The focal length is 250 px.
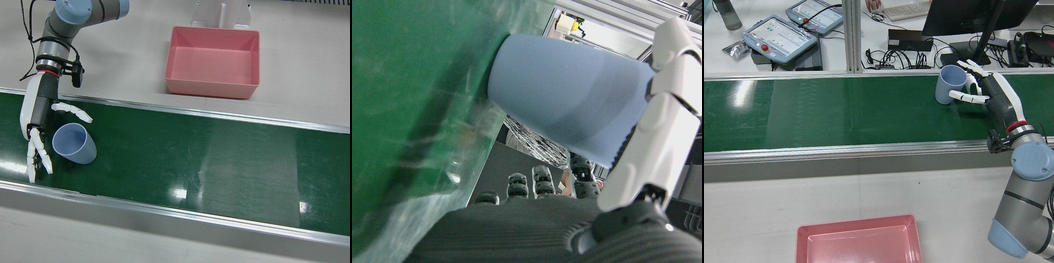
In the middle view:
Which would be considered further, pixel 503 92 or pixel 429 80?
pixel 503 92

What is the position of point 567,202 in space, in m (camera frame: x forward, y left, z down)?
(0.101, -0.016, 0.028)

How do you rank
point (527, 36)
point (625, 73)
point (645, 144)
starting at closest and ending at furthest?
point (645, 144)
point (625, 73)
point (527, 36)

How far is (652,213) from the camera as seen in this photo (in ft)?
0.217

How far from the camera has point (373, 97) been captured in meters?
0.073

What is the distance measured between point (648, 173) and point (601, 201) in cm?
1.7

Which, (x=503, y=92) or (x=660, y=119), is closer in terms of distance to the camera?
(x=660, y=119)

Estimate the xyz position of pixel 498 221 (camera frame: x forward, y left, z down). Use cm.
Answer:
(8.9, 1.0, 3.1)

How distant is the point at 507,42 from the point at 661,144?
12.2 cm

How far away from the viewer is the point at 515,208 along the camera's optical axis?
9.7 cm

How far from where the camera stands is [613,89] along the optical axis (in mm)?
136

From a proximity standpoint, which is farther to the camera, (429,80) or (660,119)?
(429,80)

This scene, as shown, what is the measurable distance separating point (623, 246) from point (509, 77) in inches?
4.72

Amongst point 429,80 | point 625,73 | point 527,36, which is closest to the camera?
point 429,80

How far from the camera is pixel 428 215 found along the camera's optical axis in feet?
0.554

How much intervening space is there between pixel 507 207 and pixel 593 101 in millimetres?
76

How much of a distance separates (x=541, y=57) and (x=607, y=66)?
1.50 inches

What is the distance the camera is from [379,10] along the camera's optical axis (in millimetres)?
62

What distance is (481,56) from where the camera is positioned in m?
0.139

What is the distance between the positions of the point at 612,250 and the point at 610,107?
0.088m

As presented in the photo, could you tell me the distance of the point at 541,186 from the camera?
19.5 cm

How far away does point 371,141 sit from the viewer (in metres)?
0.081

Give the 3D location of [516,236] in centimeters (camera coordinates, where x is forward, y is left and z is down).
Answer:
(8.1, 0.4, 3.3)
